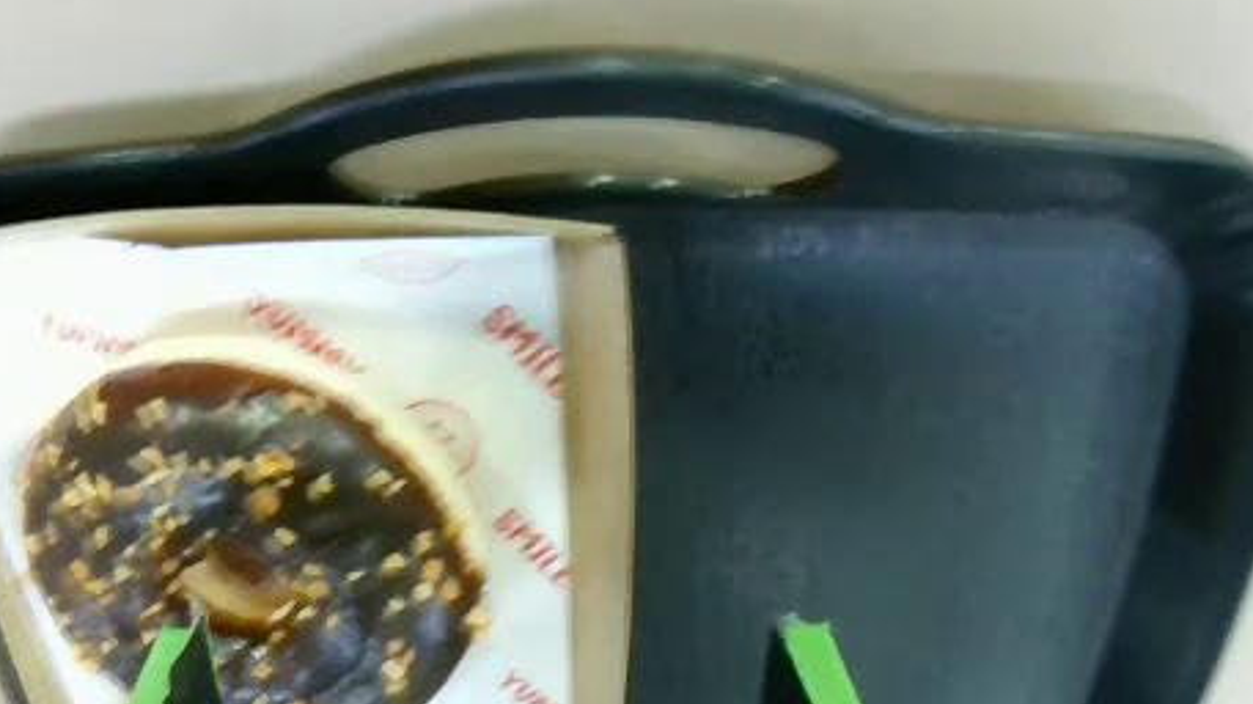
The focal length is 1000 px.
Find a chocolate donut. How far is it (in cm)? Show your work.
Position in the image: (254, 548)
Edge pixels: (31, 457), (467, 645)
Size in the image = √((467 - 31)² + (645 - 457)²) = 475 px
Actual size ≈ 9.0 cm
Distance from the camera = focal length · actual size / size in the image = 1000 · 9.0 / 475 = 18.9 cm
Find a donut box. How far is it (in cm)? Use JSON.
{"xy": [594, 521], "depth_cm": 17.5}
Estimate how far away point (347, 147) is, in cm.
15.6
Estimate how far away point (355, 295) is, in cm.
16.1
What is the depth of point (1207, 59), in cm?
14.9
